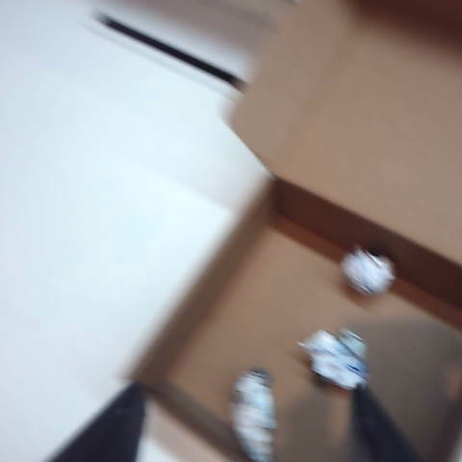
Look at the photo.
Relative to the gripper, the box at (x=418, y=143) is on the right.
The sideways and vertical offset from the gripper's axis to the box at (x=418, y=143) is 10 centimeters right and 4 centimeters down.
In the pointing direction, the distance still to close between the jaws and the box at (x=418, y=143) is 26 centimeters.
